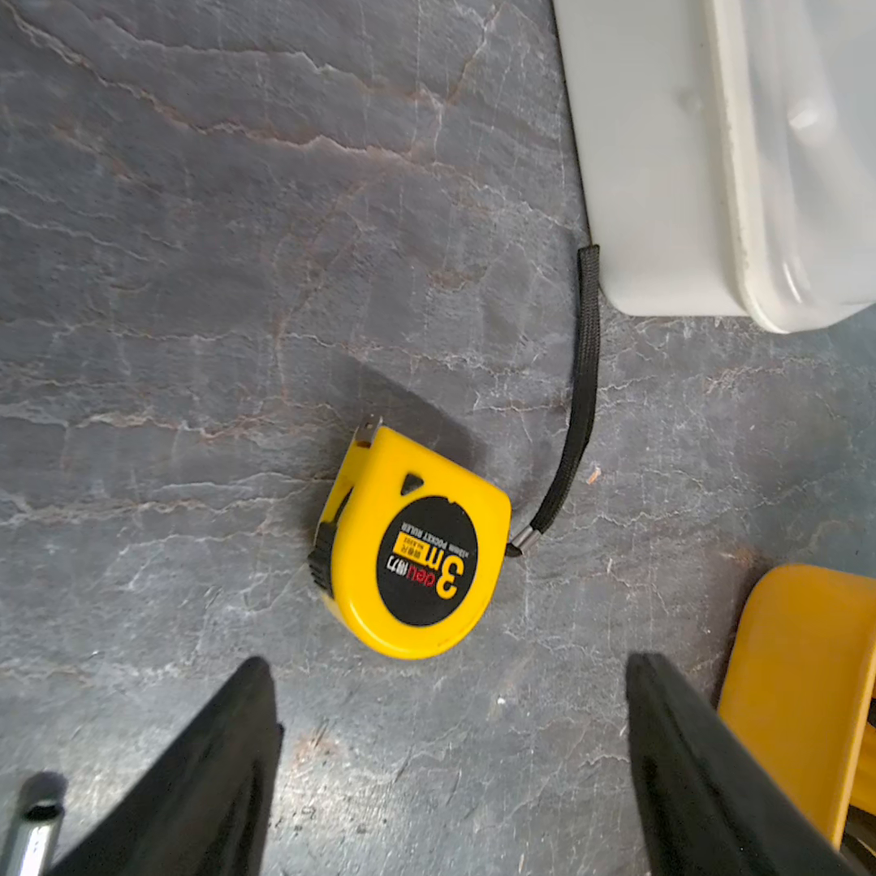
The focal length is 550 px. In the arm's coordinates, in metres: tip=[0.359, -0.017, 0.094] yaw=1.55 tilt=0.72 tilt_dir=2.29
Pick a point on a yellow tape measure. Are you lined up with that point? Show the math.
Yellow tape measure: at (413, 522)
Going straight down, the gripper lands at: (324, 587)
Gap right in the image ≈ 0.025 m
Gap up in the image ≈ 0.014 m
Image right, in the arm's axes = (cos(yaw), sin(yaw)) = (cos(1.55), sin(1.55)) = (0.021, 1.000)
Image up, in the arm's axes = (-sin(yaw), cos(yaw)) = (-1.000, 0.021)
Move = gap right · image right + gap up · image up = 0.025 · (0.021, 1.000) + 0.014 · (-1.000, 0.021) = (-0.013, 0.025) m
Goal = tip + move = (0.359, -0.017) + (-0.013, 0.025) = (0.346, 0.008) m
Length of the move = √((-0.013)² + 0.025²) = 0.028 m
Lined up (within 0.02 m)? 0.028 ≥ 0.02, so no
